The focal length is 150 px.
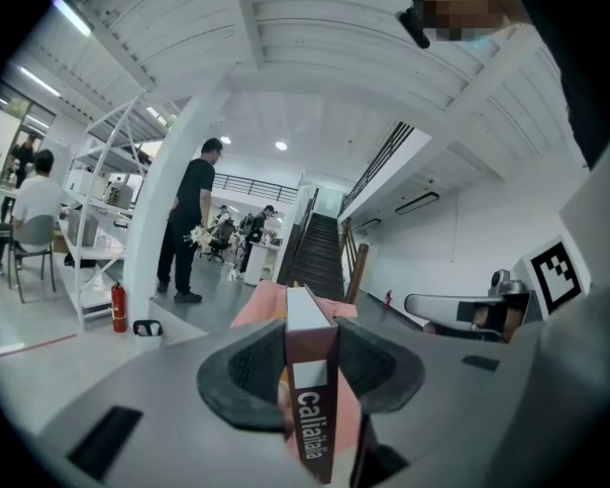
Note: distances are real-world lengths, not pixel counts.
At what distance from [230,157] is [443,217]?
27.267 feet

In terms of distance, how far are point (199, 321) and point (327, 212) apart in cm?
703.3

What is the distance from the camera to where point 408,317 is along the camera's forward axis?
272.0 centimetres

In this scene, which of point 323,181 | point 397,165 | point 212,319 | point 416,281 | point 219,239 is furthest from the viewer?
point 323,181

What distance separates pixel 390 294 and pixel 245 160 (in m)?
7.95

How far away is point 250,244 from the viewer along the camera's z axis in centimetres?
274.0

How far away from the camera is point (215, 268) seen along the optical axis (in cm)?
301.3

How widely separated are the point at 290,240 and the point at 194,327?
215.7cm

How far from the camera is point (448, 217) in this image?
2.27 meters

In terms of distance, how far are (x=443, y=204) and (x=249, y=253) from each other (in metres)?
4.02

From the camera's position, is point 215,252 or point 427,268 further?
point 215,252

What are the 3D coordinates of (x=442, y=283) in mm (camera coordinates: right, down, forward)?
(2424, 690, 2104)

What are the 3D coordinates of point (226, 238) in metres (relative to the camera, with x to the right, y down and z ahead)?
(-1.976, -0.131, 3.640)

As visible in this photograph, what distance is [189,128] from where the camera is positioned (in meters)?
0.98

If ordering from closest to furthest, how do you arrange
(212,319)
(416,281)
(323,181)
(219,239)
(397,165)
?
(212,319) < (397,165) < (416,281) < (219,239) < (323,181)

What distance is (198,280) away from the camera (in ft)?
6.76

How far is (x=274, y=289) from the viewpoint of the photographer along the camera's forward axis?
3.222ft

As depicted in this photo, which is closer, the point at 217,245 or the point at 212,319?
the point at 212,319

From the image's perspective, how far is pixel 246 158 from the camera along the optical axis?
21.643 feet

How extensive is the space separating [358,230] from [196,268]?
5.36m

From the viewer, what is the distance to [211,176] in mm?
1401

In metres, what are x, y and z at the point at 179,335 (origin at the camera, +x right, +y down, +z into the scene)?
(-1.116, 0.809, 1.012)

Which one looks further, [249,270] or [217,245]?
[217,245]
